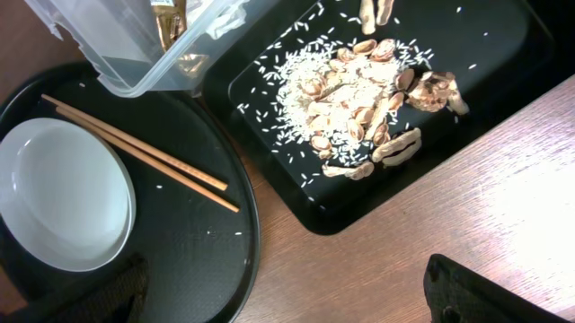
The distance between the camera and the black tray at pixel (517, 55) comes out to 24.5 centimeters.
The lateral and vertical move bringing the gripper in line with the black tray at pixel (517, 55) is 19.6 centimeters right and 5.1 centimeters up.
